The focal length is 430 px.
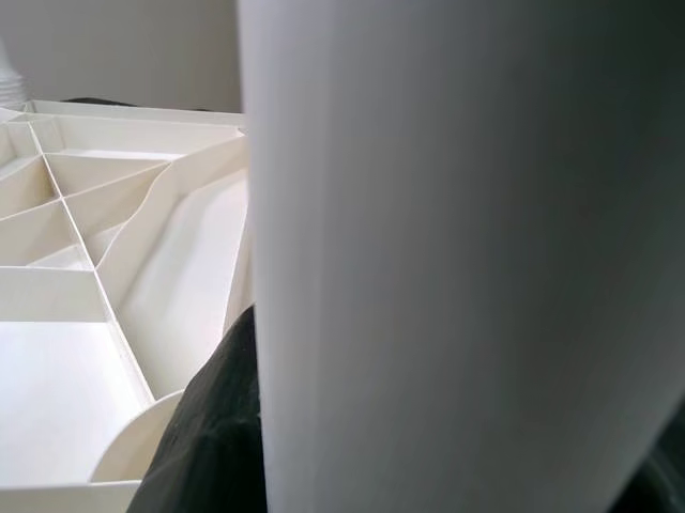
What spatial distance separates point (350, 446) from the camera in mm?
67

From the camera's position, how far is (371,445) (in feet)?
0.218

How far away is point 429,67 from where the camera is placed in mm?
51

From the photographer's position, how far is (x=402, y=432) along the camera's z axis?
0.212ft

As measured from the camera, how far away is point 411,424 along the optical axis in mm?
64

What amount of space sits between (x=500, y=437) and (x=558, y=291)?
0.024m

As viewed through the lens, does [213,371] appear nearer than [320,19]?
No

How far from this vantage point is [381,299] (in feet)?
0.200

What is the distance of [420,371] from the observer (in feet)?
0.202

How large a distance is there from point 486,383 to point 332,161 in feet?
0.122

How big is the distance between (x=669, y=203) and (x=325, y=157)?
43 millimetres

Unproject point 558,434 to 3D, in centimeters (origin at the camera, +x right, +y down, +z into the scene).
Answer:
(3.1, 2.7, 6.3)

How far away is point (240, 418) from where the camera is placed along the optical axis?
0.067 m

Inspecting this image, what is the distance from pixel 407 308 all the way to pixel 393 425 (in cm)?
1.9

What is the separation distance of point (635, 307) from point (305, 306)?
0.046 metres

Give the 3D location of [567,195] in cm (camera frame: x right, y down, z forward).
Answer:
(2.7, -0.7, 5.2)

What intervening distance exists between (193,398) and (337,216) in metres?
0.039

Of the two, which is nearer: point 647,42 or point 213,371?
point 647,42

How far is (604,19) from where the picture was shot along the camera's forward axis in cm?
4.6

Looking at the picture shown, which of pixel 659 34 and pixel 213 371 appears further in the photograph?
pixel 213 371

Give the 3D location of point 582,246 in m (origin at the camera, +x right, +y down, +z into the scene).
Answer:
(0.030, -0.001, 0.054)
